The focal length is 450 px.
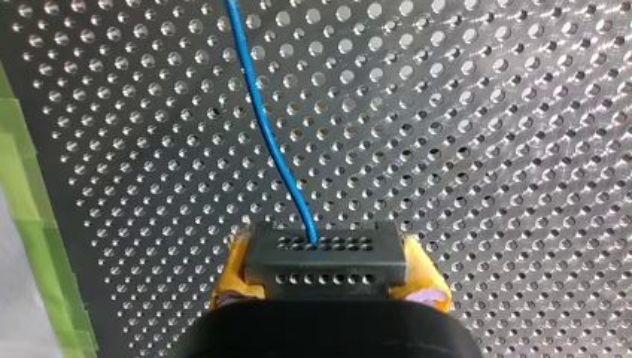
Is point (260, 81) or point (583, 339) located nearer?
point (260, 81)

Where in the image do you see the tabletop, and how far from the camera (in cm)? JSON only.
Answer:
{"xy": [483, 149], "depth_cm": 32.3}

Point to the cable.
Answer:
[261,112]

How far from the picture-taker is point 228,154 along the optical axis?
1.132ft

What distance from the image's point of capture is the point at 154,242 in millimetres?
390

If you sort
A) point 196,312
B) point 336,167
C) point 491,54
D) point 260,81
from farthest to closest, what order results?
point 196,312 > point 336,167 > point 260,81 > point 491,54

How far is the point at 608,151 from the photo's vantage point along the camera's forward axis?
0.314 m

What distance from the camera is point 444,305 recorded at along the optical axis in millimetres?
115

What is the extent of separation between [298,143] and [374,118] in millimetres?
59

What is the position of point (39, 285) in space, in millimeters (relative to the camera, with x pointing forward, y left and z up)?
(428, 265, -89)

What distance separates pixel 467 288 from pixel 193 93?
10.63 inches

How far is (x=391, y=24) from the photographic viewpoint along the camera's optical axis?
291 mm

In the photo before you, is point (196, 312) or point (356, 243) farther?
point (196, 312)

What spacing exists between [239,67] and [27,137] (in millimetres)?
185

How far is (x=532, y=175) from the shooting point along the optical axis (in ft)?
1.075

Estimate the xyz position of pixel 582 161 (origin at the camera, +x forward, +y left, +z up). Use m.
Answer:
(0.319, -0.187, 0.021)

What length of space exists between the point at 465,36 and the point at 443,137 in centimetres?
6.9

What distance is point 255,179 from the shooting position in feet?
1.156

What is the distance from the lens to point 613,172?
32.1cm
